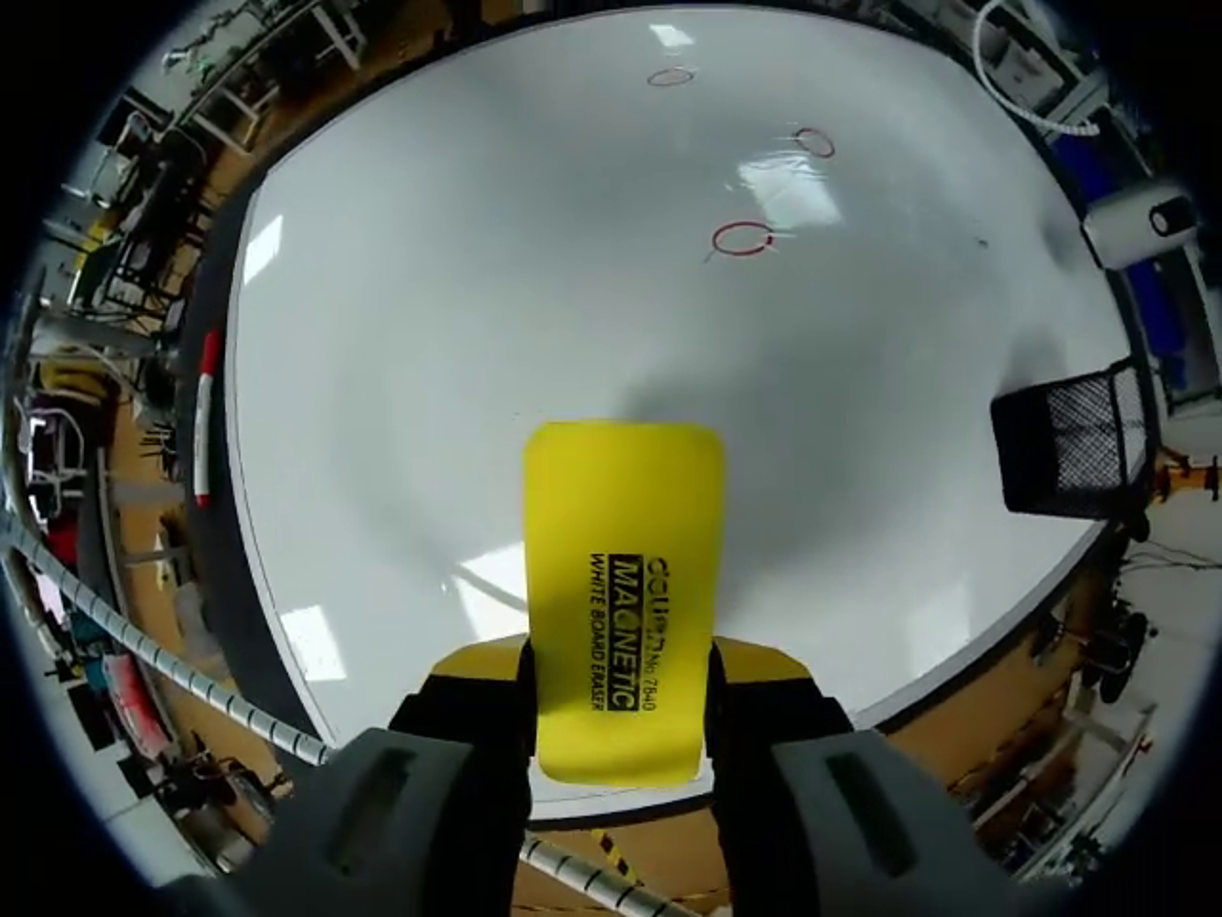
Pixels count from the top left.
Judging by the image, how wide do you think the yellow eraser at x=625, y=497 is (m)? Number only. 0.05
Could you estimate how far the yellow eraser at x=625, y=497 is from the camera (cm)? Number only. 10
